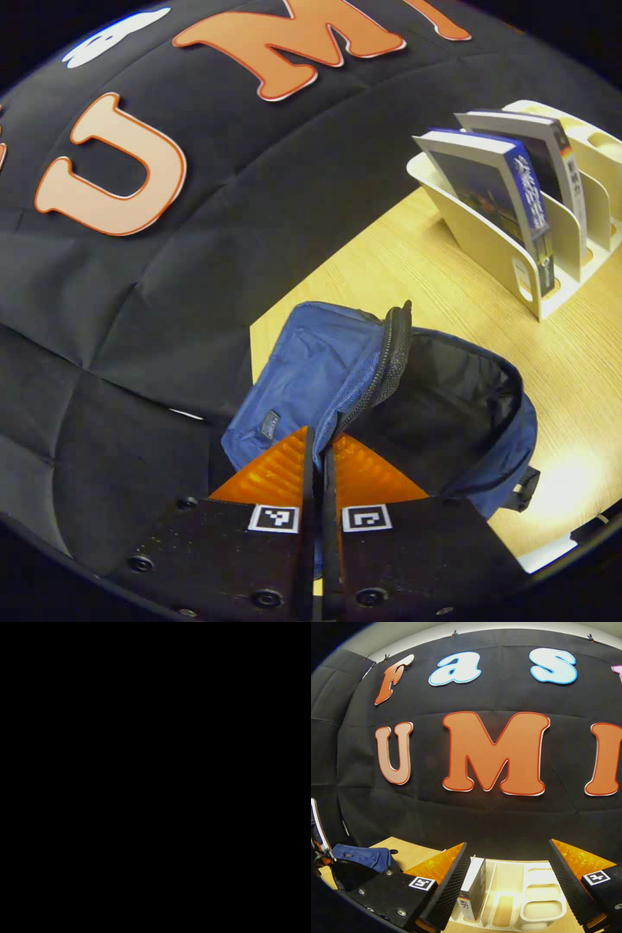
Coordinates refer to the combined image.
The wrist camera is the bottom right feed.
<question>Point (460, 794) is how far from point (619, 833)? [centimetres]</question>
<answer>67 centimetres</answer>
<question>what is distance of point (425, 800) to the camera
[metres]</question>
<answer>0.62 metres</answer>
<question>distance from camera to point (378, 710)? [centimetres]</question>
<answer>66 centimetres</answer>
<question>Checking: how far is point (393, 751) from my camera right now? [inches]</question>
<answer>25 inches</answer>
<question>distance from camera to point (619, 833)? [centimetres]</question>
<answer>37 centimetres</answer>
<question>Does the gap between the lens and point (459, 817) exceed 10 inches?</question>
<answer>yep</answer>
